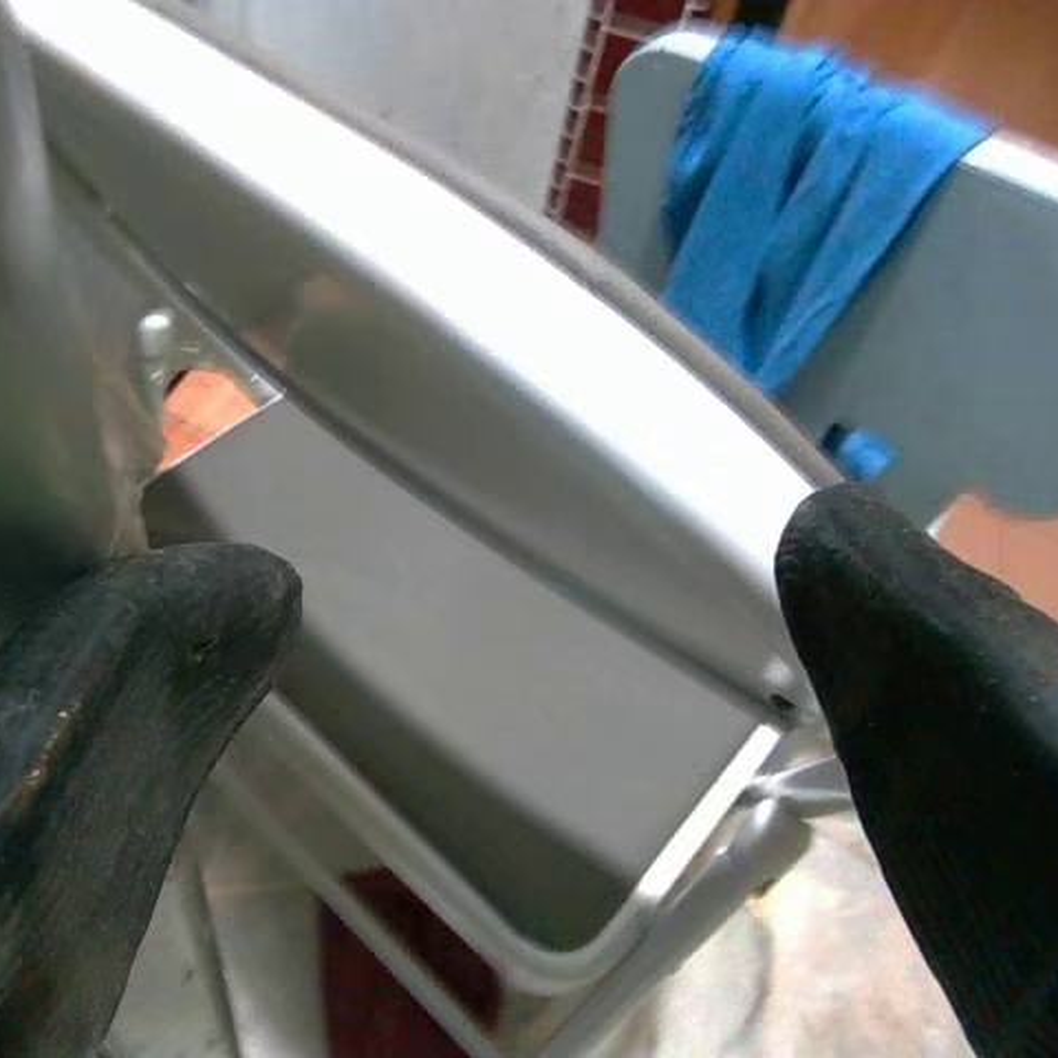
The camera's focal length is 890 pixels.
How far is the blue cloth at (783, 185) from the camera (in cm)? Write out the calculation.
Physical size ≈ 12.1 cm
Edges: (688, 111), (878, 260)
Apparent size = √((878 - 688)² + (260 - 111)²) = 241 px
Depth = focal length · physical size / apparent size = 890 · 12.1 / 241 = 44.7 cm
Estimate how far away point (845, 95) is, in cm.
40.6
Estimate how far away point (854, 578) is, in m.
0.086
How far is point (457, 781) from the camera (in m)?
0.418
